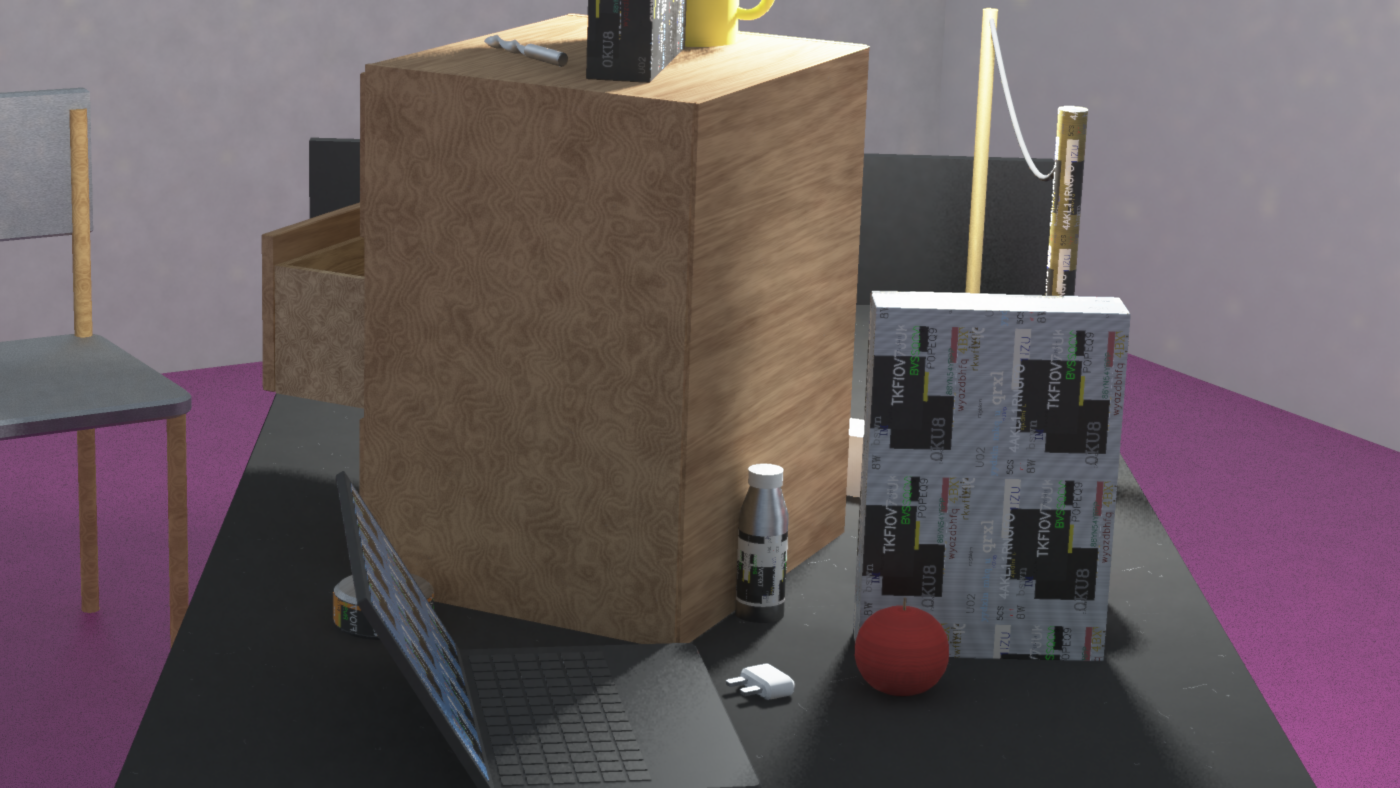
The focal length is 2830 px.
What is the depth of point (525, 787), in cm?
208.7
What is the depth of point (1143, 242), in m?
6.298
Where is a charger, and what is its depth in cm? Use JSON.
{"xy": [763, 682], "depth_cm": 229.8}
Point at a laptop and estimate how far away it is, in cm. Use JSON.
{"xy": [547, 693], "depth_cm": 226.5}
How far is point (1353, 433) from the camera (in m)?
5.814
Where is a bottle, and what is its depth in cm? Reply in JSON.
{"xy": [762, 547], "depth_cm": 245.2}
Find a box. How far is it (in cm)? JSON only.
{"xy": [993, 468], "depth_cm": 236.0}
